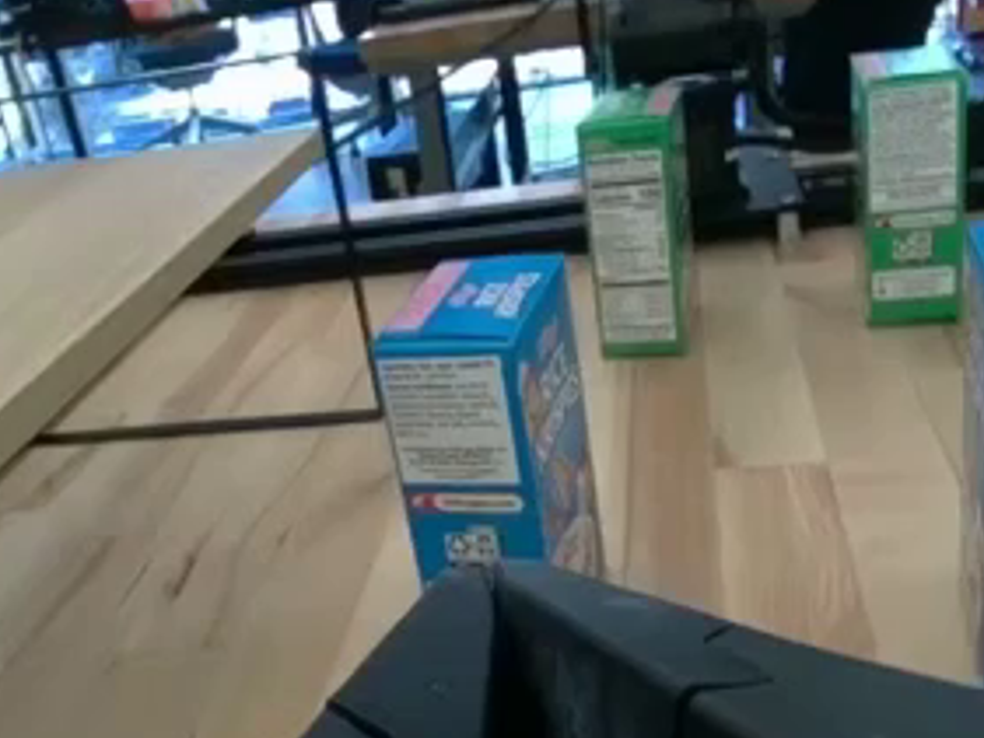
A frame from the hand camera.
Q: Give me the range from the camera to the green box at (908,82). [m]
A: 0.502 m or so.
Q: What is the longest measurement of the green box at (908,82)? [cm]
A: It's about 12.6 cm long.
